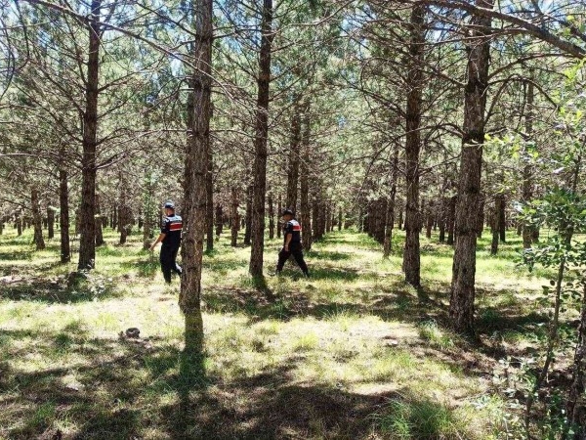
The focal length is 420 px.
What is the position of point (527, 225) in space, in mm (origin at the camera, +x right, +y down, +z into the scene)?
(1573, 36, 2889)

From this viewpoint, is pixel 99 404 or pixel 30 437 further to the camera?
pixel 99 404

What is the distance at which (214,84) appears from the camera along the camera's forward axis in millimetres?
6936

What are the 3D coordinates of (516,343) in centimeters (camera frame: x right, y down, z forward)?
(326, 181, 629)

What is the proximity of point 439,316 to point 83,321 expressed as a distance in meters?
5.92

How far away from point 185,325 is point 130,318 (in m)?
1.06

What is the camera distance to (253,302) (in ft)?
27.4

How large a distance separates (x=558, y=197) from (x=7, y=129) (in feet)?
44.5

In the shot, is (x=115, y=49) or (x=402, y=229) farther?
(x=402, y=229)

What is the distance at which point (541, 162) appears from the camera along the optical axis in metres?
2.87

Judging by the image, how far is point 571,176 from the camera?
3.14 metres

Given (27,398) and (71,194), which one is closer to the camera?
(27,398)

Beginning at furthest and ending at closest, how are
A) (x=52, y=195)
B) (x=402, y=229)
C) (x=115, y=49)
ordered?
(x=402, y=229) → (x=52, y=195) → (x=115, y=49)

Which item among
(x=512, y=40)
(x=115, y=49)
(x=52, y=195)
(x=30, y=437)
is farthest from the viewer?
(x=52, y=195)

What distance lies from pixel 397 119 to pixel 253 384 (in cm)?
953

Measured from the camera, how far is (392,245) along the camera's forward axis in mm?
22341

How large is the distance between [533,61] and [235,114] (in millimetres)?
5233

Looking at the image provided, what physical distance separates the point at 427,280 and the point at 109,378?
29.6ft

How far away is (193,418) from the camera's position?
3.88 metres

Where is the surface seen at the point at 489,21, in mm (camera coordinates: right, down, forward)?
(2670, -2701, 5838)

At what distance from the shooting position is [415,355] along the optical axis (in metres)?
5.51

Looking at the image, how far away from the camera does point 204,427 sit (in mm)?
3743

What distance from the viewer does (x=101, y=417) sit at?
3808 millimetres
